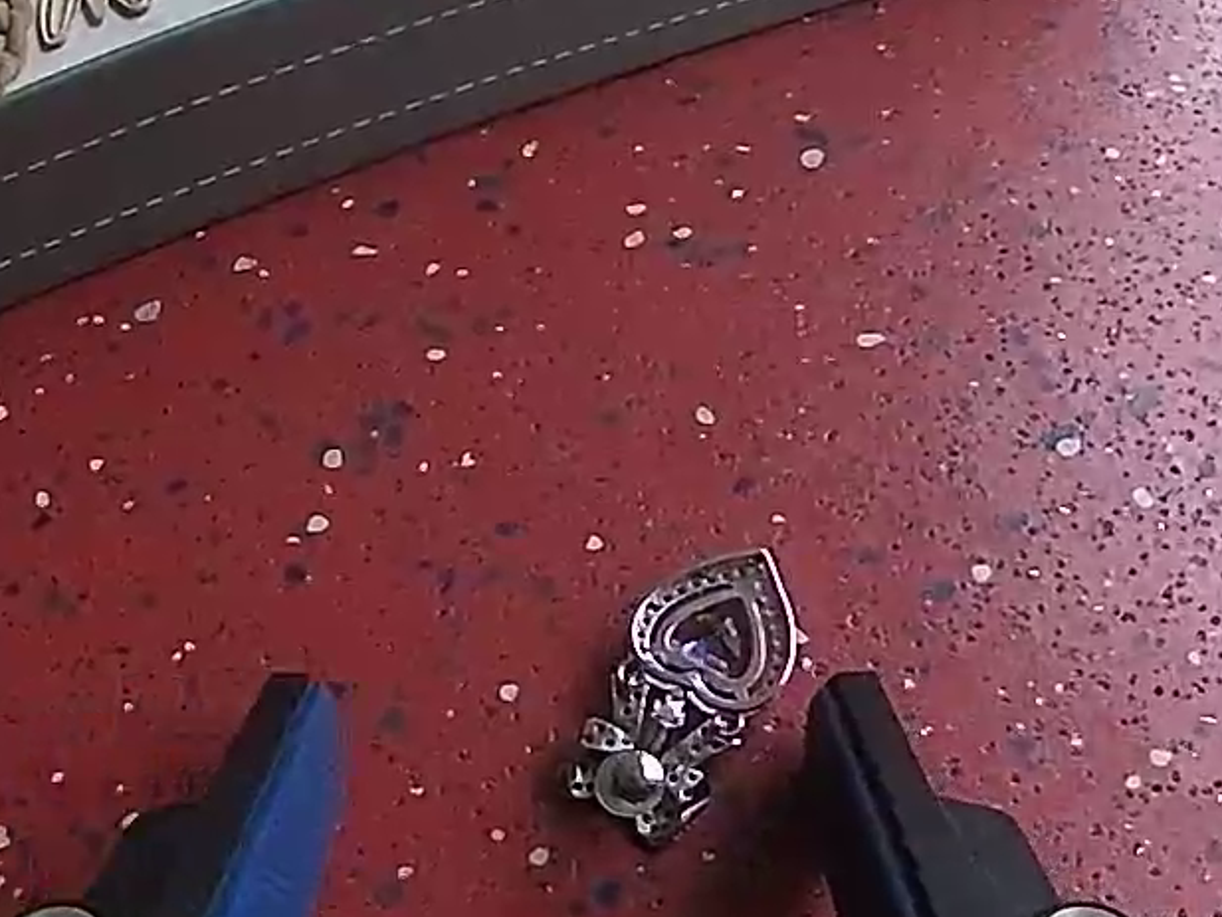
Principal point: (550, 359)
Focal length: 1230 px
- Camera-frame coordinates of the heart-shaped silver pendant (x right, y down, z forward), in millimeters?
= (13, 32, 126)
